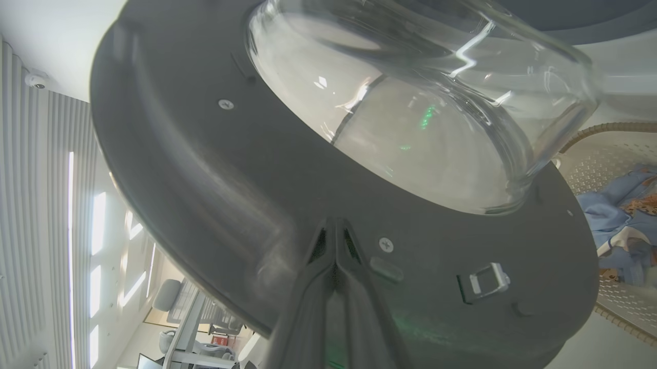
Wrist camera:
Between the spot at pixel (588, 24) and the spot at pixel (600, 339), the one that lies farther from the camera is the spot at pixel (600, 339).
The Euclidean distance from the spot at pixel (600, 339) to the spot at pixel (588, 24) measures 467 mm.
